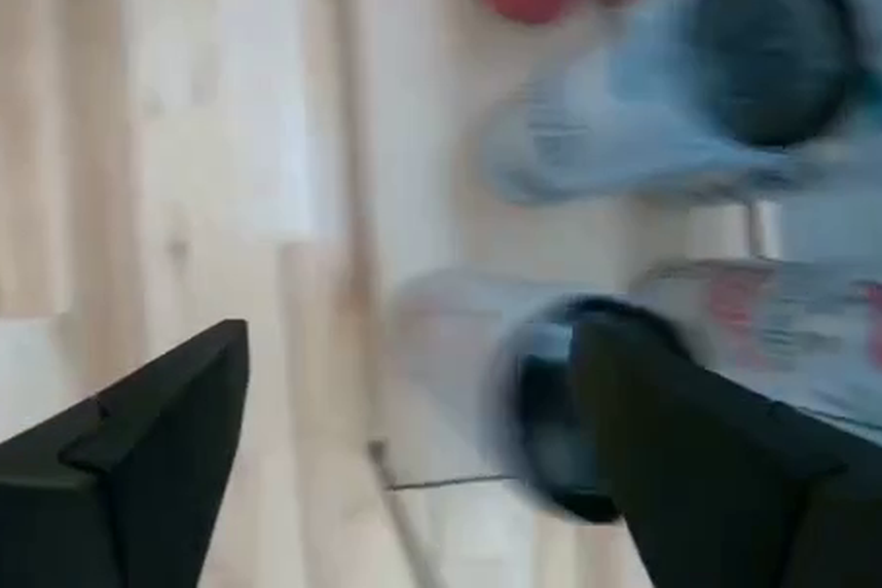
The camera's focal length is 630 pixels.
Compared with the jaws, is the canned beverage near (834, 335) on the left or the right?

right

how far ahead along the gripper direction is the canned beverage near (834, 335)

75 millimetres

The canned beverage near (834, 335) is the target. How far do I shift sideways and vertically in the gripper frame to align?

138 millimetres to the right, 39 millimetres down

